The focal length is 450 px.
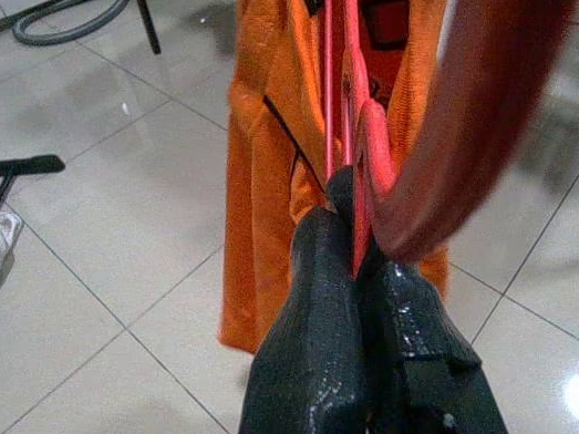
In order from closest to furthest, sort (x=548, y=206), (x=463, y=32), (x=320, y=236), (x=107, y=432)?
(x=463, y=32) → (x=320, y=236) → (x=107, y=432) → (x=548, y=206)

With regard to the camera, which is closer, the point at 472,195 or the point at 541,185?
the point at 472,195

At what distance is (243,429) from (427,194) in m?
0.041

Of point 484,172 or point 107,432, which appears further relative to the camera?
point 107,432

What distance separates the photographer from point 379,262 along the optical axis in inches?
2.80

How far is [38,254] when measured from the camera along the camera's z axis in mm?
1030

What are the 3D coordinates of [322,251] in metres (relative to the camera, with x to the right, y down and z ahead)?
(0.006, 0.006, 0.077)

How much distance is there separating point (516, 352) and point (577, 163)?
1.908ft

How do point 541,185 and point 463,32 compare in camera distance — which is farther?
point 541,185

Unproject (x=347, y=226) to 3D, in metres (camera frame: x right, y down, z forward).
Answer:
(0.011, 0.002, 0.087)

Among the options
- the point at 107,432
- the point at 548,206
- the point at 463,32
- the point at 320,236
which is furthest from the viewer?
the point at 548,206

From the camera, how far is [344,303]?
68 millimetres

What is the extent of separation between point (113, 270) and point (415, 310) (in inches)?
39.79

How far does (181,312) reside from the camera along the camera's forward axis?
91.8 centimetres

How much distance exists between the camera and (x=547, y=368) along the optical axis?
80.4cm

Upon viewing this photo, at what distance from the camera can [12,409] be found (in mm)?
836

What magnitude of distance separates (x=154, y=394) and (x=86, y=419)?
4.67 inches

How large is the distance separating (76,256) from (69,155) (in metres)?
0.342

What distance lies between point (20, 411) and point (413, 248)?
976mm

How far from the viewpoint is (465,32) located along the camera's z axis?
59 mm

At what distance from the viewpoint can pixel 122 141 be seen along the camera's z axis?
1.246 m

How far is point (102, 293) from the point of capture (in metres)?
0.958

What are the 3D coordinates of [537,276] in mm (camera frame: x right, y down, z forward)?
(526, 126, 924)
